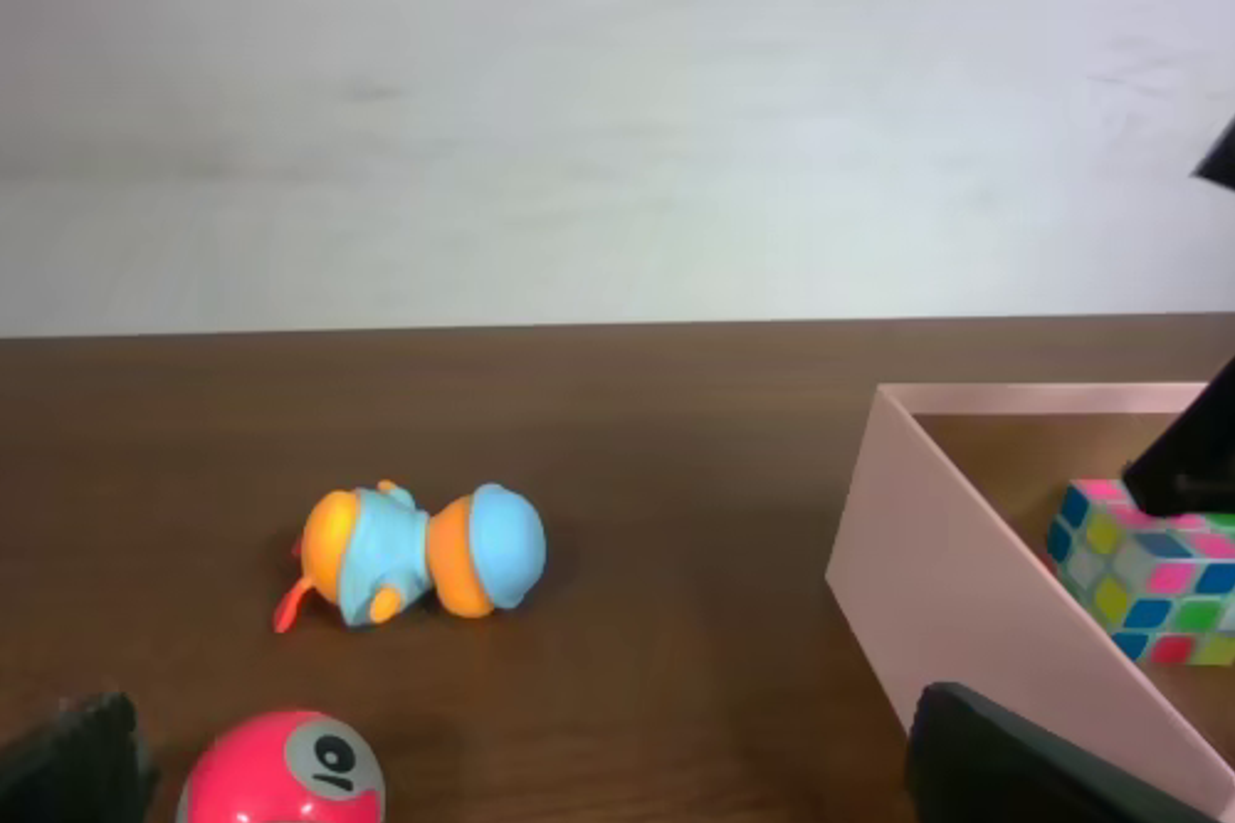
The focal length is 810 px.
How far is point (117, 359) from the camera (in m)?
0.566
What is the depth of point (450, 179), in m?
0.571
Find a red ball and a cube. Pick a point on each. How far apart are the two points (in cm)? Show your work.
Red ball: pixel (282, 792), depth ≈ 21.4 cm
Cube: pixel (1179, 579), depth ≈ 30.4 cm
Offset in the image plane ≈ 31.7 cm
Depth offset = 30.4 − 21.4 = 9.0 cm
Straight-line distance = √(offset in the image plane² + depth offset²) = √(31.7² + 9.0²) = 33.0 cm
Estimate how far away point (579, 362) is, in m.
0.575
